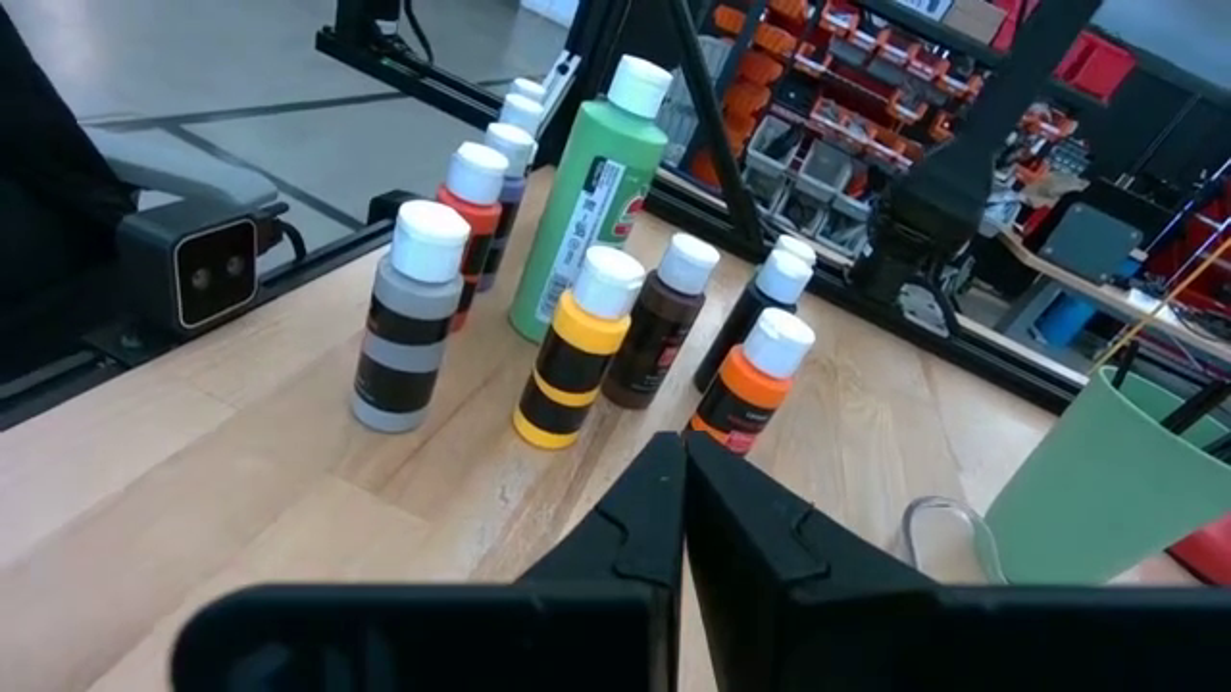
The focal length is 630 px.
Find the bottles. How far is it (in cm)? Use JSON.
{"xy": [576, 329], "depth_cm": 26.8}
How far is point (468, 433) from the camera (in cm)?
29.1
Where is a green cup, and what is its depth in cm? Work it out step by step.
Position in the image: (1106, 479)
Edges: (998, 563), (1171, 434)
Size in pixels = sqrt((1171 - 998)^2 + (563 - 434)^2) = 216 px
Real size ≈ 11.7 cm
Depth = focal length * real size / size in pixels = 630 * 11.7 / 216 = 34.1 cm
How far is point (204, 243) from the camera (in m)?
0.25
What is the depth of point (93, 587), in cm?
18.3
